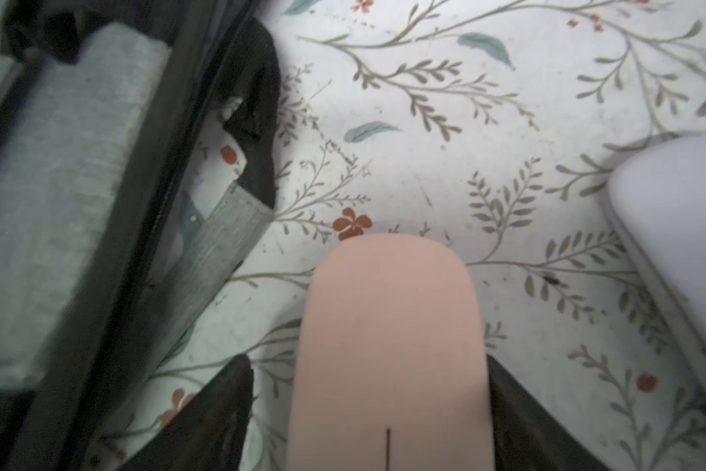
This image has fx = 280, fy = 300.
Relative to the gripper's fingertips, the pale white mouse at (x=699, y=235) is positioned 109 millimetres to the right, 40 millimetres up and 18 millimetres forward.
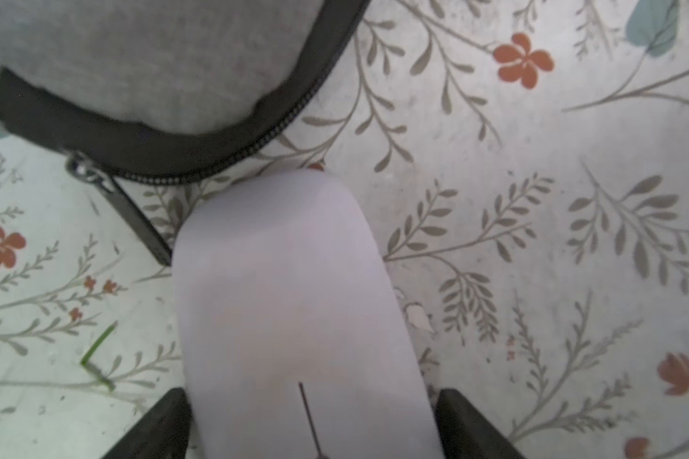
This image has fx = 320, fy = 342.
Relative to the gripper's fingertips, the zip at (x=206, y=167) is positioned 26 millimetres to the left, 66 millimetres up and 12 millimetres forward.
